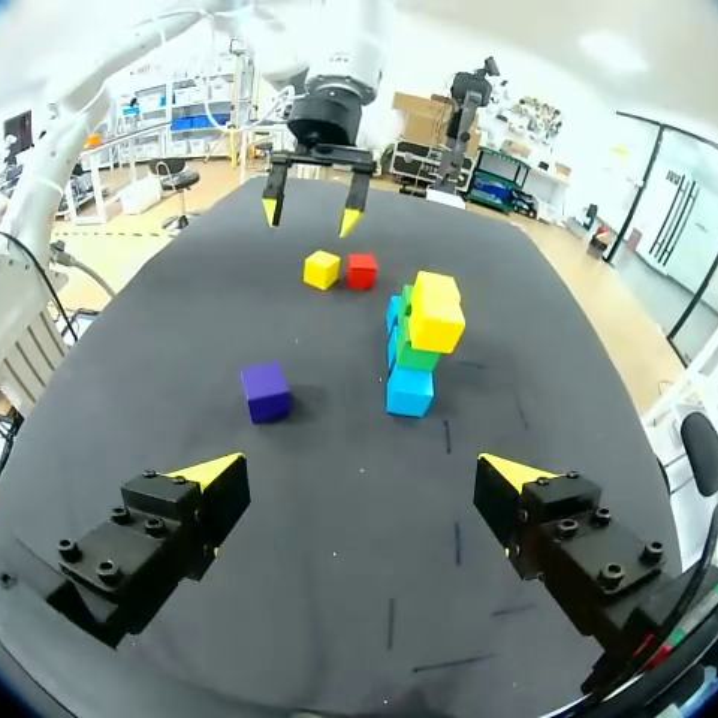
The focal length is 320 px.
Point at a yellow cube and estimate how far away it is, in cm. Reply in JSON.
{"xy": [439, 322], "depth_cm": 20.5}
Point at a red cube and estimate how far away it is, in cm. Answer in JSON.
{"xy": [361, 265], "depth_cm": 35.1}
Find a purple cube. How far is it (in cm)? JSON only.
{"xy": [265, 385], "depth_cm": 21.1}
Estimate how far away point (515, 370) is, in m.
0.315
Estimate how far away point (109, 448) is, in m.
0.171
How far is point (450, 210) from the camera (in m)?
0.670
